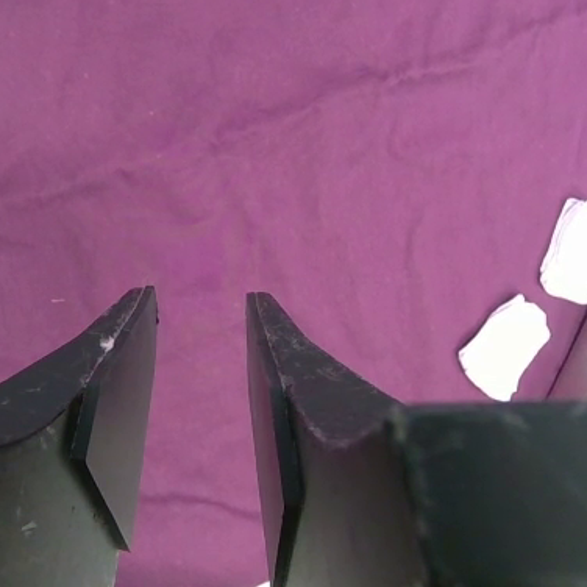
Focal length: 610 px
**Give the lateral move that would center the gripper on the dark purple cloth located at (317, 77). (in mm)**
right 63 mm

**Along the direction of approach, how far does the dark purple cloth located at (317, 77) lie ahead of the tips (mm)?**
220 mm

